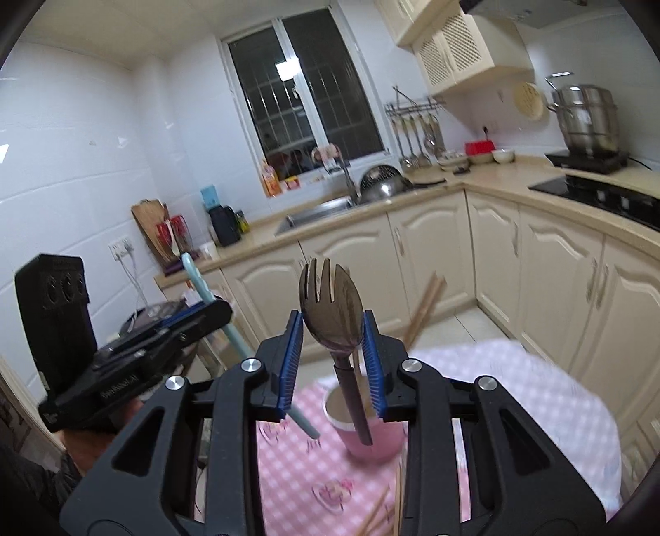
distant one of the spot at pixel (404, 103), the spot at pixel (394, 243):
spot at pixel (404, 103)
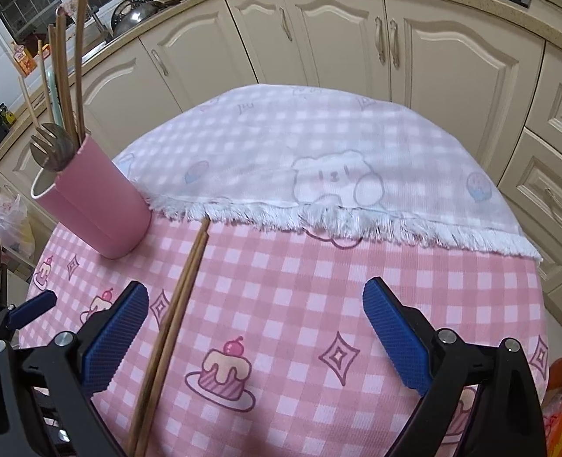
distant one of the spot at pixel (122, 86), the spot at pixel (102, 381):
spot at pixel (122, 86)
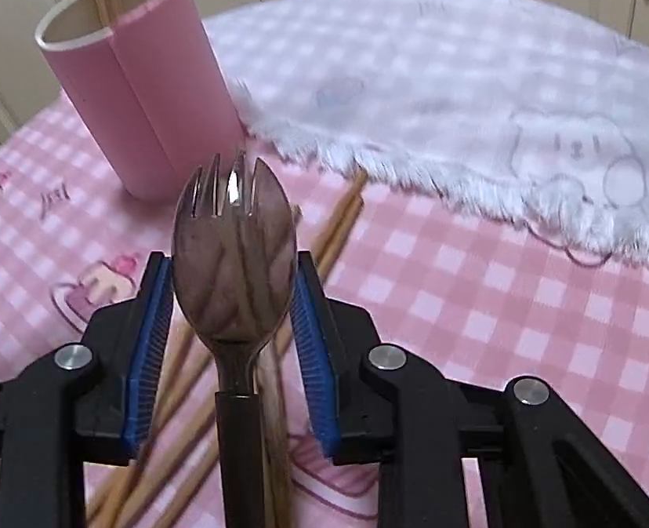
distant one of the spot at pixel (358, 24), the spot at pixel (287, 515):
spot at pixel (358, 24)
